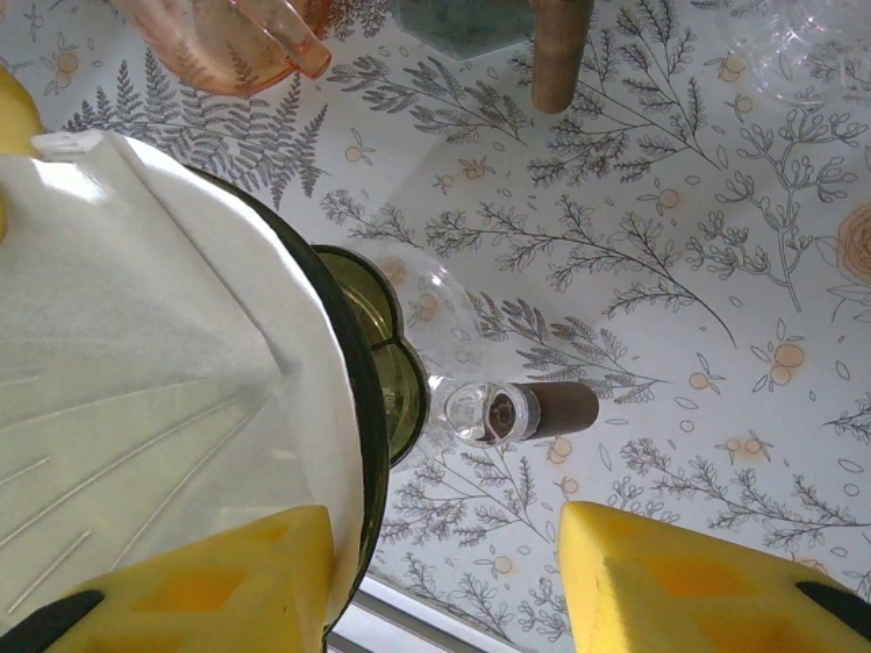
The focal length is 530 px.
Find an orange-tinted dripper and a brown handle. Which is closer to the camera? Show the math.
Orange-tinted dripper: pixel (230, 40), depth ~ 28.6 cm
Brown handle: pixel (545, 407), depth ~ 18.6 cm
Comparison: 18.6 < 28.6
Closer: brown handle
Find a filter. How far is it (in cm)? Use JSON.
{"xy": [135, 354], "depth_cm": 11.9}
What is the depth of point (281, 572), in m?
0.07
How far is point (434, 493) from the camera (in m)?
0.28
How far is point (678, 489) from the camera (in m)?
0.26
